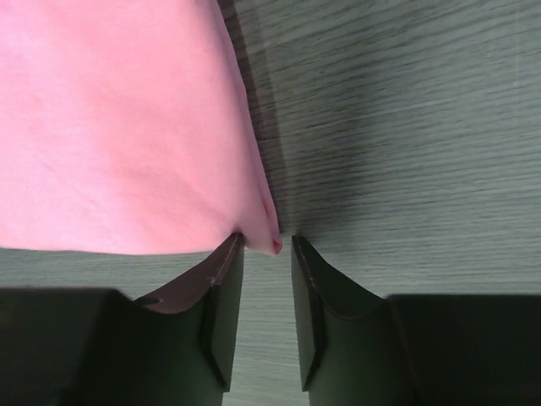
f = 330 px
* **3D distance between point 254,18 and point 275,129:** 3.9 cm
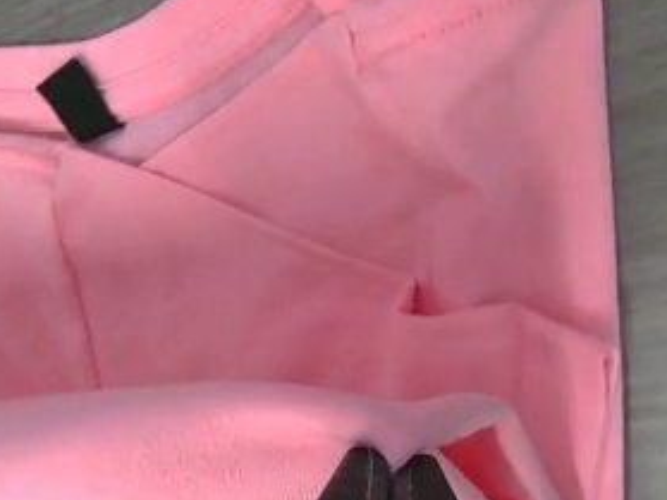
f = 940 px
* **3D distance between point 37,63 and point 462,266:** 13.1 cm
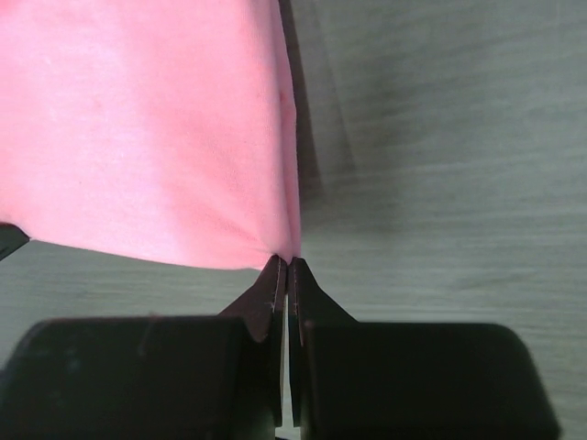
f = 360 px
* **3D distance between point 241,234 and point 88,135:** 9.3 cm
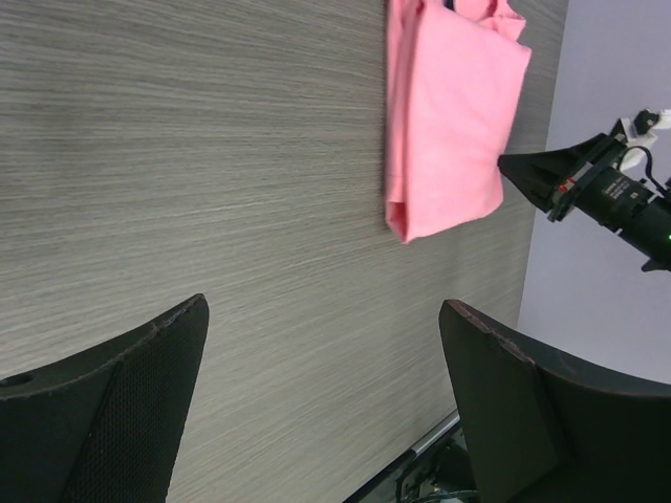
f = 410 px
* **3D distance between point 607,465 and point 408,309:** 39.4 cm
